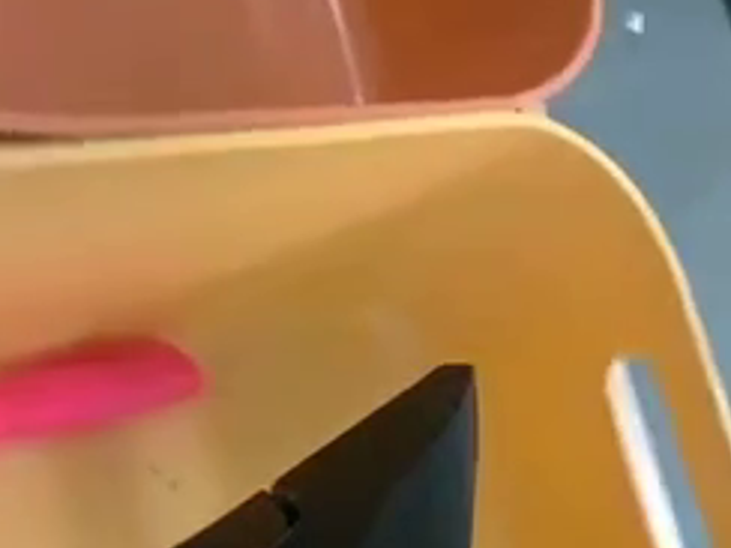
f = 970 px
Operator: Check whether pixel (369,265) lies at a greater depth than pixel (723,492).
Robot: yes
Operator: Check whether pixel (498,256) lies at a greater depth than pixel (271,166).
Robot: yes
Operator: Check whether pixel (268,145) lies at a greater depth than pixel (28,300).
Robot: no
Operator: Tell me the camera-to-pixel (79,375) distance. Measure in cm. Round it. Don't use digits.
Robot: twenty centimetres
